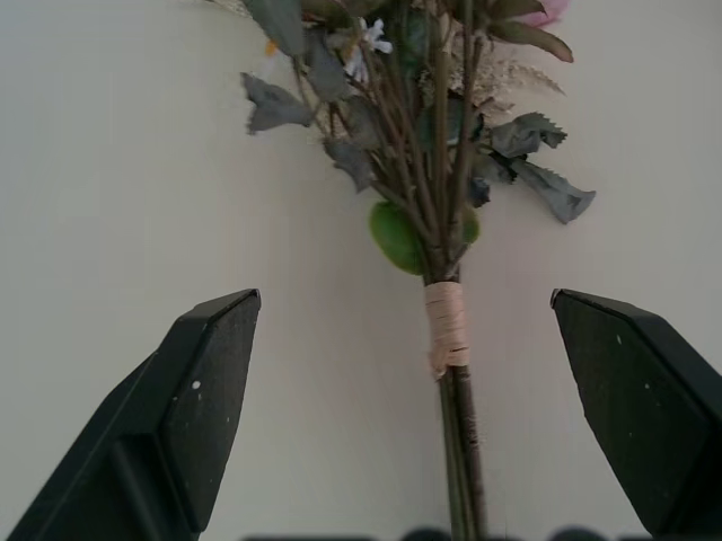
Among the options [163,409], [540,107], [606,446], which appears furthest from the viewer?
[540,107]

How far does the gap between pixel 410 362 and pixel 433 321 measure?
0.025m

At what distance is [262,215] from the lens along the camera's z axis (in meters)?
0.197

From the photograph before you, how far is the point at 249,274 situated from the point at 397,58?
0.103 m

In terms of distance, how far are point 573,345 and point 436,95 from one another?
101 millimetres

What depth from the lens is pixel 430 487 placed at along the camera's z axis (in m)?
0.162

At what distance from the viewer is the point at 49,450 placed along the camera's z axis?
6.74 inches

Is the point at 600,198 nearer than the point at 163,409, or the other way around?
the point at 163,409

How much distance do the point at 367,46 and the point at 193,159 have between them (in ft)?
0.331

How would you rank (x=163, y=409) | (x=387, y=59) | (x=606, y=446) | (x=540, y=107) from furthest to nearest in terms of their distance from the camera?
(x=540, y=107), (x=387, y=59), (x=606, y=446), (x=163, y=409)

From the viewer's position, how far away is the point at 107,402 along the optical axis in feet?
0.204

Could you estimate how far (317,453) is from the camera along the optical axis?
167 millimetres

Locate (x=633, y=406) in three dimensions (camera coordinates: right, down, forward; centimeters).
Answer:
(4.5, 2.2, 7.3)

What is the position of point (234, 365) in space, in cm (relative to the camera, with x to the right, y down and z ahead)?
(-2.4, 1.8, 8.4)

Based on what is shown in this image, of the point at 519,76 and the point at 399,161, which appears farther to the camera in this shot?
the point at 519,76

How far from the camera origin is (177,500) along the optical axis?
2.48 inches

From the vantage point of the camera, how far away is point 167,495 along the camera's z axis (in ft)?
0.202

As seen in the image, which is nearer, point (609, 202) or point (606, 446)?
point (606, 446)

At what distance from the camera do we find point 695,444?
0.060 m

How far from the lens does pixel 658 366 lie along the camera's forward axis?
0.067m

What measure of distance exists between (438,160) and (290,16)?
0.067m

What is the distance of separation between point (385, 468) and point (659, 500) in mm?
111

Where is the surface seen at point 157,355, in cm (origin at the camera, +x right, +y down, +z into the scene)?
(-3.1, 1.3, 6.8)
